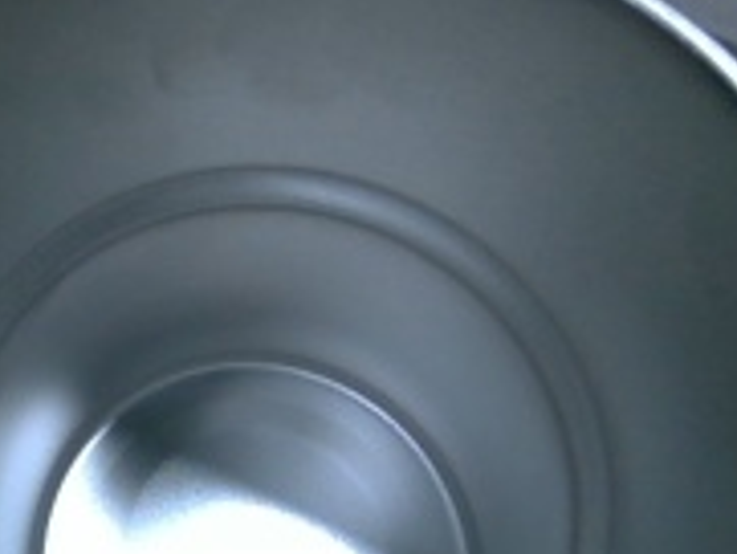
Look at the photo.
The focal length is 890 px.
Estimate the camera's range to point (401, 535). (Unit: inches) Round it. approx. 5 inches
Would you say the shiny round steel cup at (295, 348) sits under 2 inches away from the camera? no
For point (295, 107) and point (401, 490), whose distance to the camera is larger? point (401, 490)
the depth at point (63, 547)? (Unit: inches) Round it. approx. 4 inches
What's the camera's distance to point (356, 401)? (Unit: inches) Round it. approx. 5 inches
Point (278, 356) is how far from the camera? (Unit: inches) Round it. approx. 5 inches
